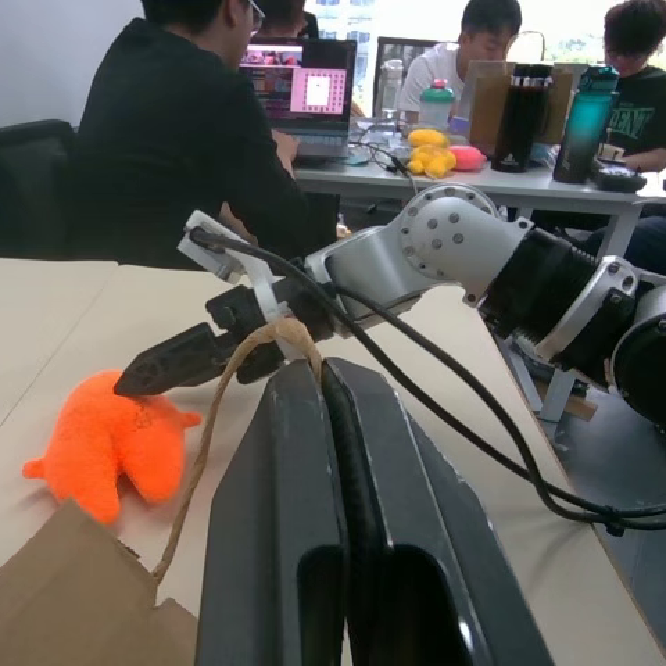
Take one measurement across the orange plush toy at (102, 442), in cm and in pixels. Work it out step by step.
Real span ≈ 9.1 cm
Edge pixels: (59, 419), (178, 484)
Span in pixels = sqrt((178 - 59)^2 + (484 - 419)^2) = 136 px
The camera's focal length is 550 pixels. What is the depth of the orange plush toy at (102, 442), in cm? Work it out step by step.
Depth = focal length * real span / span in pixels = 550 * 9.1 / 136 = 36.8 cm
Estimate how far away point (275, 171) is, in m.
0.912
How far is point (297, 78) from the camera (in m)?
1.263
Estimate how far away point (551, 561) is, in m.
0.317
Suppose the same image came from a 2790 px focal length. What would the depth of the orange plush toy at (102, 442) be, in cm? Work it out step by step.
Depth = focal length * real span / span in pixels = 2790 * 9.1 / 136 = 186.7 cm
